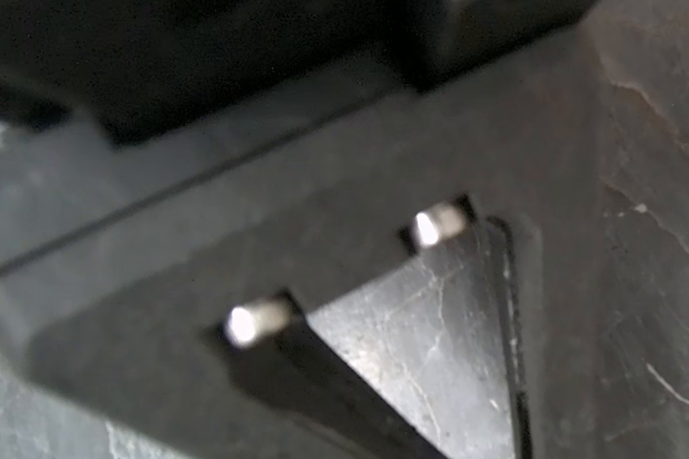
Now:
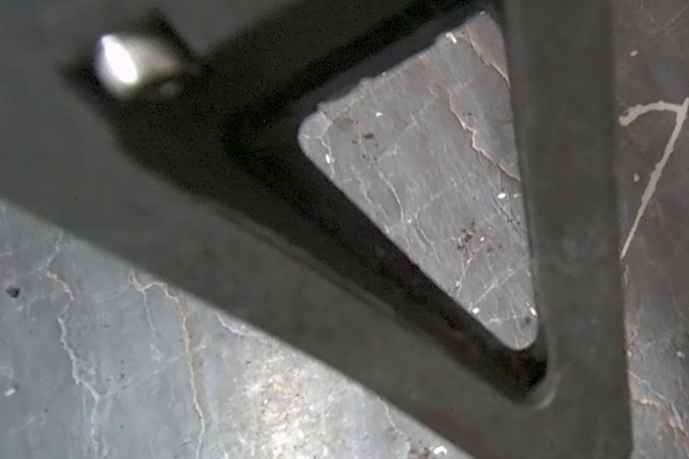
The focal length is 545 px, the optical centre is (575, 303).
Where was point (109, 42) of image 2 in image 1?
moved
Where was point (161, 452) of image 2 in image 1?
out of view
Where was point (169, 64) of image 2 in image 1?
moved
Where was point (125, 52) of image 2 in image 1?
moved
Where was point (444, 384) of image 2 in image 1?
moved
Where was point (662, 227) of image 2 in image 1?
out of view
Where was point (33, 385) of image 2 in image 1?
out of view
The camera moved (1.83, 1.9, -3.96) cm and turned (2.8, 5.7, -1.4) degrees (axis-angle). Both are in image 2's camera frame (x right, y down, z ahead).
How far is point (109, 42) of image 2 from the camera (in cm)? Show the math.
In image 1: it moved, so can't triangulate
Estimated depth ≈ 4.6 cm
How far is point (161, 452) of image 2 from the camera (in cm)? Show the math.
In image 1: out of view, so can't triangulate
Estimated depth ≈ 16.4 cm
